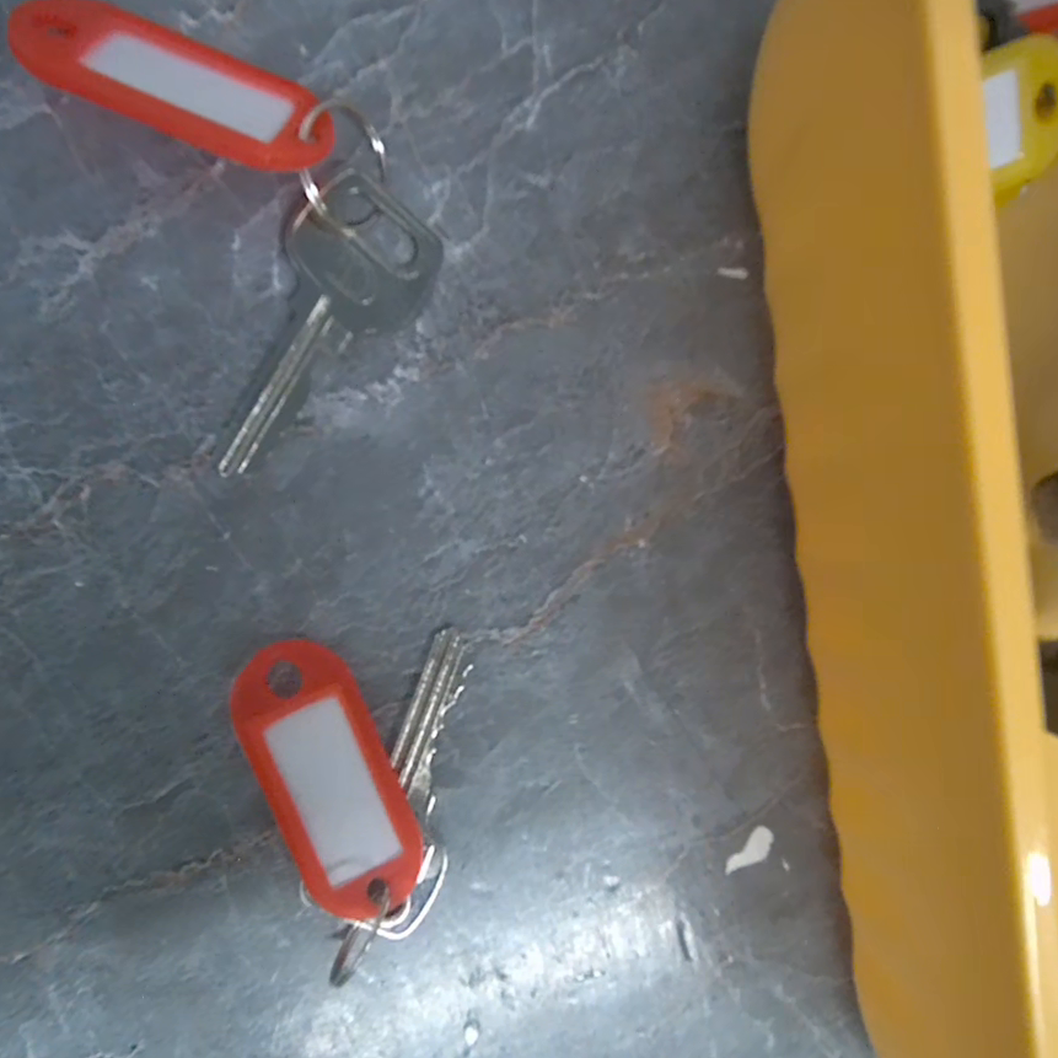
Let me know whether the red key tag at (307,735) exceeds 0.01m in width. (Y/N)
Y
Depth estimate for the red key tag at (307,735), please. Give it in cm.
Around 14.5cm.
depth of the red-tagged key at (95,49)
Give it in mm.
125mm, roughly.
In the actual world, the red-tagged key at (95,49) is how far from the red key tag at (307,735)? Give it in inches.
~4.1in
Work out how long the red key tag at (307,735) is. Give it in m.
close to 0.049m
